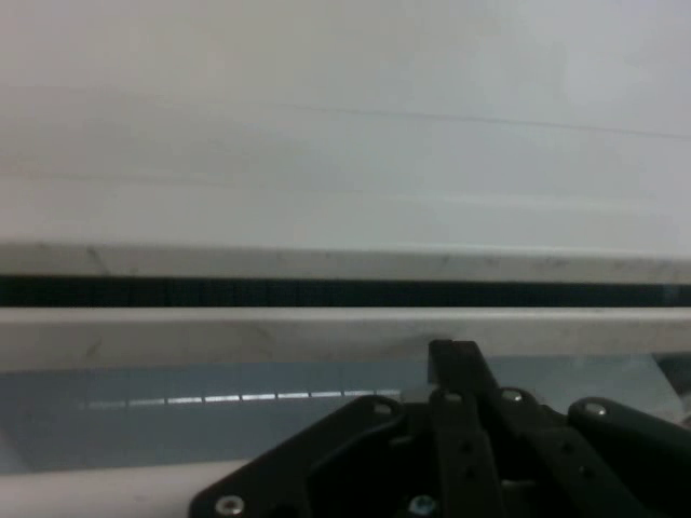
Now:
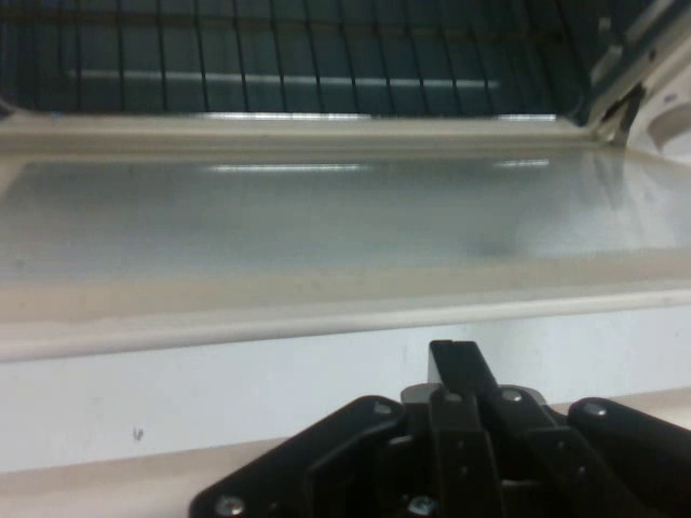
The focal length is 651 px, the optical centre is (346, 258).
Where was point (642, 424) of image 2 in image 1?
on the gripper
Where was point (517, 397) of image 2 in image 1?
on the gripper
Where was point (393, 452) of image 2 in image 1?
moved
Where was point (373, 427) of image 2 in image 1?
moved
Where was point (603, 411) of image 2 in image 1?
on the gripper
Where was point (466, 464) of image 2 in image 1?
on the gripper
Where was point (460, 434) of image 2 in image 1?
on the gripper
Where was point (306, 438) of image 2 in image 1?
on the gripper
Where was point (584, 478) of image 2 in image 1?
on the gripper
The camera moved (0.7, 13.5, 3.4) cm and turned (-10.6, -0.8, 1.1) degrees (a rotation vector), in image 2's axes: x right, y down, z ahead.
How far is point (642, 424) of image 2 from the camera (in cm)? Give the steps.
In image 1: it moves with the camera, so can't triangulate
Estimated depth ~ 13.1 cm
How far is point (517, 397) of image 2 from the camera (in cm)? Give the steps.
In image 1: it moves with the camera, so can't triangulate
Estimated depth ~ 13.9 cm
